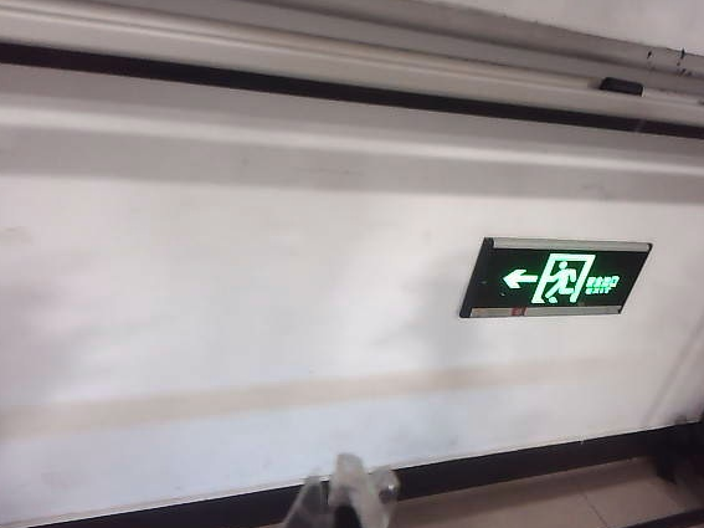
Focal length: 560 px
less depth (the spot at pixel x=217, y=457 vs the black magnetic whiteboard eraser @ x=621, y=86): the black magnetic whiteboard eraser @ x=621, y=86
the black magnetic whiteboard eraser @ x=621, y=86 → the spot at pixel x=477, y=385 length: 81 centimetres
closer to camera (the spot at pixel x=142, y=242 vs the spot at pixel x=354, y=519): the spot at pixel x=354, y=519
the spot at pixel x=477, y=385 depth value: 115 centimetres
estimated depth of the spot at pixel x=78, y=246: 74 centimetres
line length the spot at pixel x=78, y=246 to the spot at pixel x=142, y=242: 7 centimetres
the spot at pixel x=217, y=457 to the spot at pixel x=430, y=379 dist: 42 centimetres
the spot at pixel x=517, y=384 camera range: 119 centimetres
